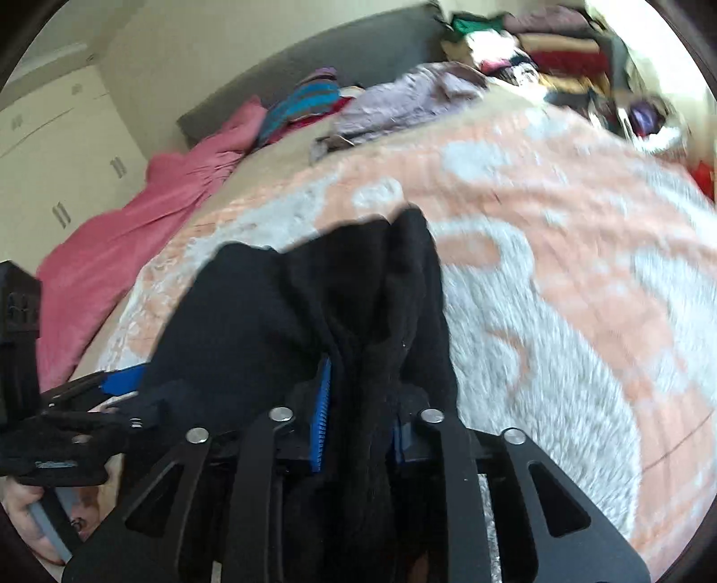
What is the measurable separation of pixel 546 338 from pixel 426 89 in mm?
672

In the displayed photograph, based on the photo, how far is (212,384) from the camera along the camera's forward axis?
11.7 centimetres

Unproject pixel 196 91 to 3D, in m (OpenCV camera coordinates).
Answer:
(-1.349, -1.710, 1.546)

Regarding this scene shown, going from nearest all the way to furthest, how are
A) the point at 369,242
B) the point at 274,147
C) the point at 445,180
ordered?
the point at 369,242
the point at 445,180
the point at 274,147

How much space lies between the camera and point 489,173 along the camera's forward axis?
0.250 meters

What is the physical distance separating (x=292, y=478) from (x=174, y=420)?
0.242 ft

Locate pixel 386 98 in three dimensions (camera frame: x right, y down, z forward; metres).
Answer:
(0.074, -0.481, 0.549)

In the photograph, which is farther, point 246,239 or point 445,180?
point 246,239

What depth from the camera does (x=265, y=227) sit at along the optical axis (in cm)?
37.1

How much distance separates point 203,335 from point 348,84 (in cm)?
186.1

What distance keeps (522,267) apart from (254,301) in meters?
0.170

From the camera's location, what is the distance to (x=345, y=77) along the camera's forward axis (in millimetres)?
1369

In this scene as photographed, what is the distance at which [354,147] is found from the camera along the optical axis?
531mm

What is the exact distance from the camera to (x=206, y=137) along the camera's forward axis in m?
1.680

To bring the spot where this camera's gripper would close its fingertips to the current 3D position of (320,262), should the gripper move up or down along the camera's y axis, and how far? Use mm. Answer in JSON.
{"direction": "up", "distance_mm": 56}

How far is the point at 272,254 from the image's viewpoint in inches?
8.38

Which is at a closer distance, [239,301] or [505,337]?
[505,337]

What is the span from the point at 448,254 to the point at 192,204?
1043 mm

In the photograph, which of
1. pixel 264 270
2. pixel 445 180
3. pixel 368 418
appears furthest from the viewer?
pixel 445 180

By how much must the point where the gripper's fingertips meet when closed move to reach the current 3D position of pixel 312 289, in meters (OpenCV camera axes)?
(-0.025, -0.039, 0.021)

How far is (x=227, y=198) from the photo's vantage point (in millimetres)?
715

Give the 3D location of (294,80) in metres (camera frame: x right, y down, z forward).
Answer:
(-0.422, -1.447, 1.418)

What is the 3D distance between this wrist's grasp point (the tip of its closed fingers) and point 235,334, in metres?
0.069

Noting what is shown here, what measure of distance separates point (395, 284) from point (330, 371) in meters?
0.051

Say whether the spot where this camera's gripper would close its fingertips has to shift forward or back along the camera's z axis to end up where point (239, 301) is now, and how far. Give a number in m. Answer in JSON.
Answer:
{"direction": "forward", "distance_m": 0.030}

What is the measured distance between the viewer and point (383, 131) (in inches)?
20.94

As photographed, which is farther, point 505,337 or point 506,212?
point 506,212
